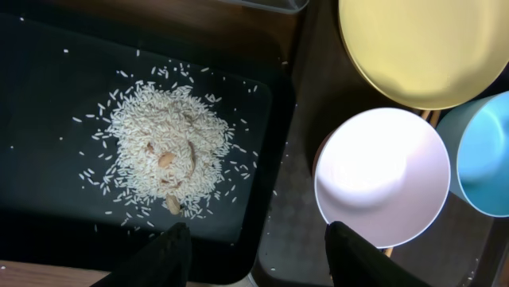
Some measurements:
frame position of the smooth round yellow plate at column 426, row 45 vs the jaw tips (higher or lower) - Higher.
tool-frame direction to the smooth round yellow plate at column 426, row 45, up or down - Up.
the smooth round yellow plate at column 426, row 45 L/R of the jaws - Right.
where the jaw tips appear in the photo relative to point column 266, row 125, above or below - Below.
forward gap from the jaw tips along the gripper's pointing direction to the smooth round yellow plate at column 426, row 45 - 0.200 metres.
